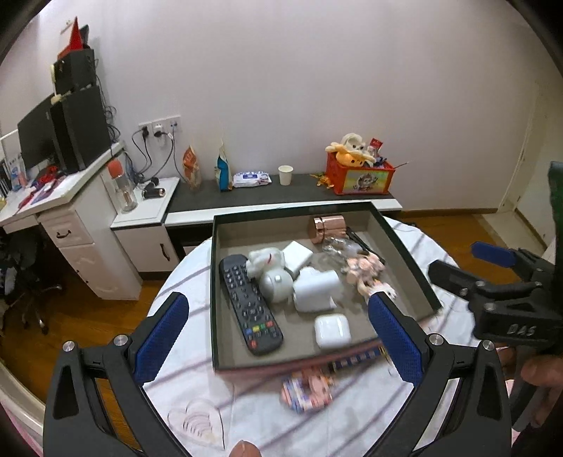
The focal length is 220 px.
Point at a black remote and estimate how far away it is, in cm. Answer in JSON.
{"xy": [263, 335], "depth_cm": 23.9}
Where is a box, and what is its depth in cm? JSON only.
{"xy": [243, 232], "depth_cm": 36.0}
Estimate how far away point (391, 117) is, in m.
1.029
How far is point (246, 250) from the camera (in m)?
0.356
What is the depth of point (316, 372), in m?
0.200
